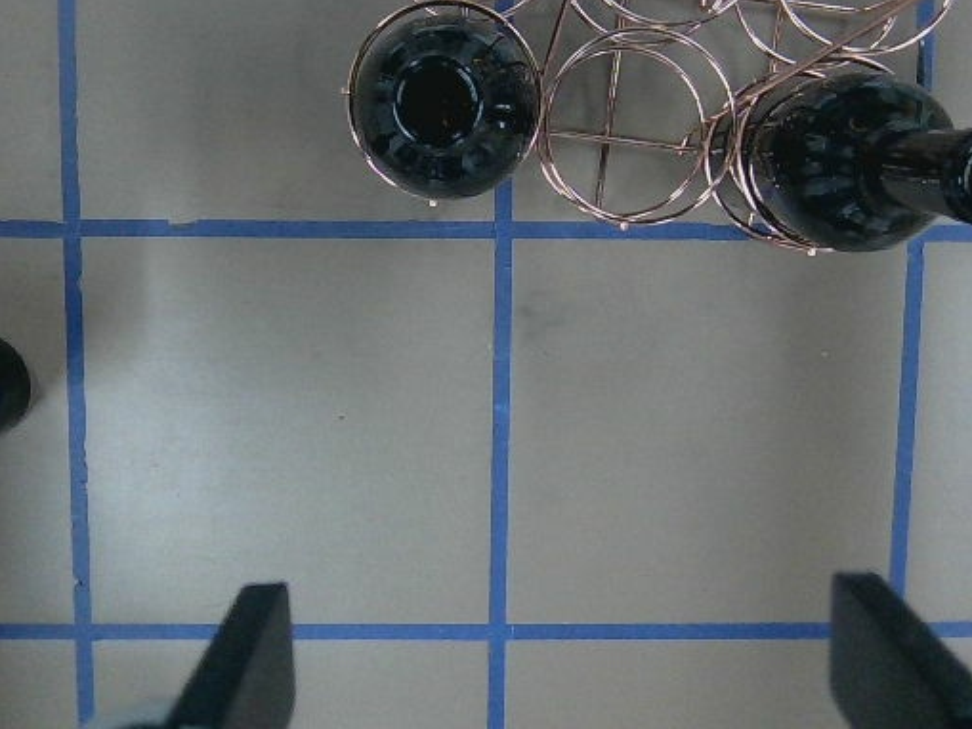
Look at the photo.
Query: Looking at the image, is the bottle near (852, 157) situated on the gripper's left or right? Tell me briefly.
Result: For the bottle near (852, 157), it's right.
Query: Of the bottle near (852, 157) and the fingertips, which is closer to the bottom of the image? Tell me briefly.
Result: The fingertips are nearer the bottom of the image than the bottle near (852, 157).
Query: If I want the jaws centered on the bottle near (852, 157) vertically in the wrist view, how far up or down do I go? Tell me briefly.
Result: It's 8.5 cm up.
